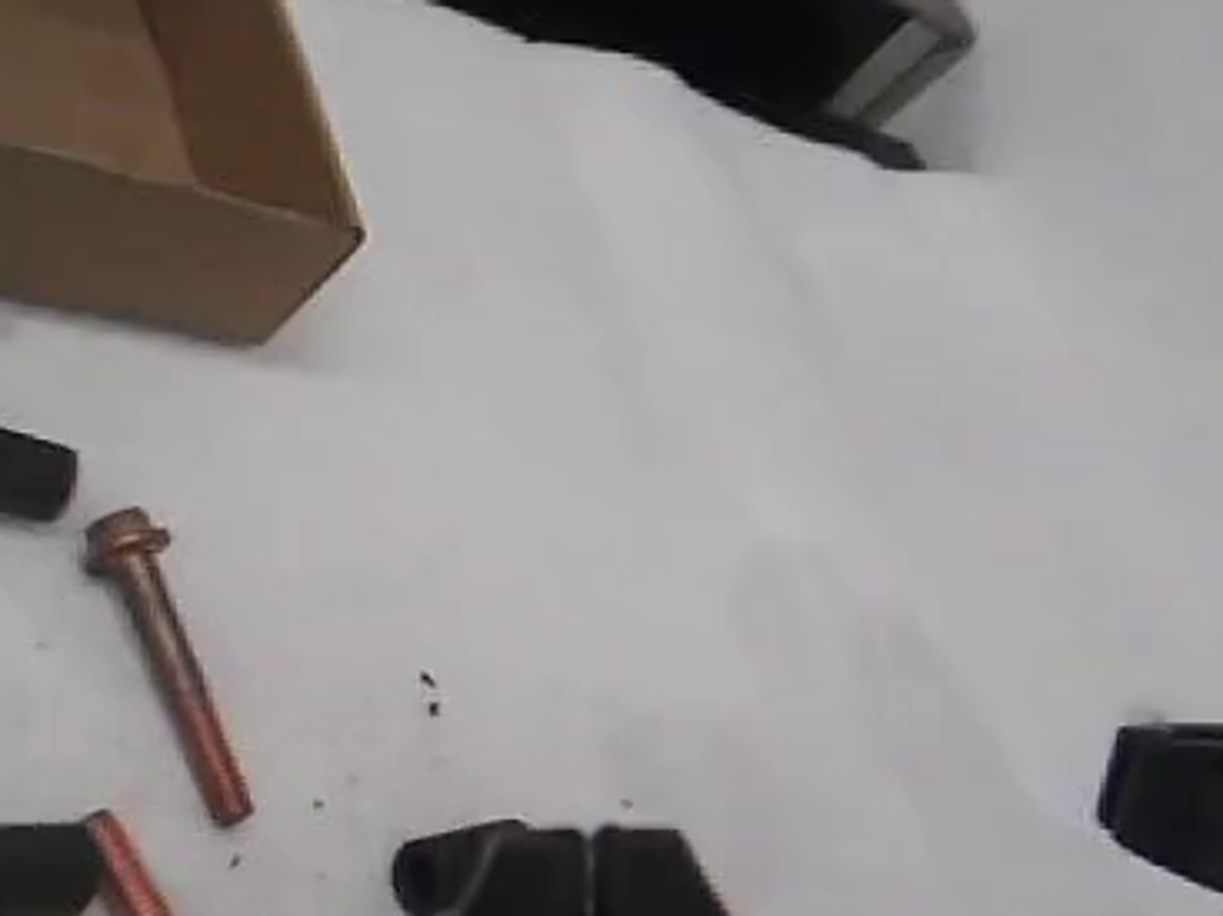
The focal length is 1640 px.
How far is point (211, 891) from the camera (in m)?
0.344
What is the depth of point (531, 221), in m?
0.605
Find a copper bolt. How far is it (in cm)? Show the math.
Location: (124, 541)
Endpoints: (117, 516), (210, 814)
Span in the image = √((210 - 117)² + (814 - 516)²) = 312 px
Physical span ≈ 6.9 cm
Depth = focal length × physical span / span in the image = 1640 × 6.9 / 312 = 36.3 cm
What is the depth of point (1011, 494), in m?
0.760
